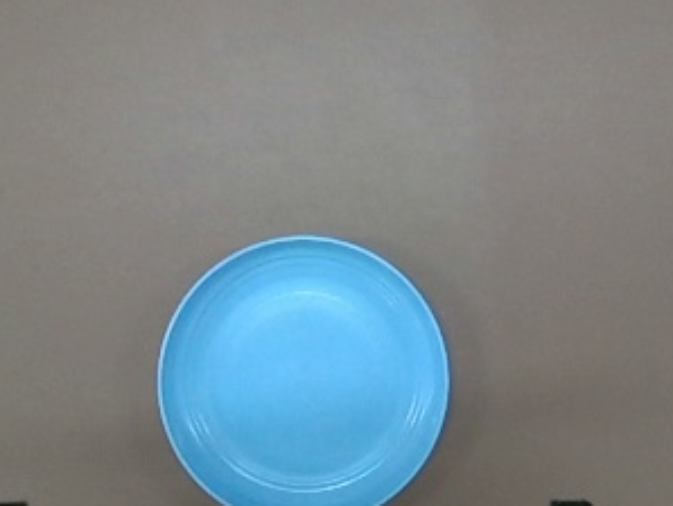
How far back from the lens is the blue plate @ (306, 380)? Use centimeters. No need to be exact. 62
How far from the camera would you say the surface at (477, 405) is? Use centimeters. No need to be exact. 63
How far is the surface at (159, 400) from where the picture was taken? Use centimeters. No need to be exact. 60
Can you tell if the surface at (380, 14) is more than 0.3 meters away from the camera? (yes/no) yes
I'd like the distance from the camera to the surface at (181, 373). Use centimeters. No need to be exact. 61
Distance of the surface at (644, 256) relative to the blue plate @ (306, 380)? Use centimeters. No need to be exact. 26
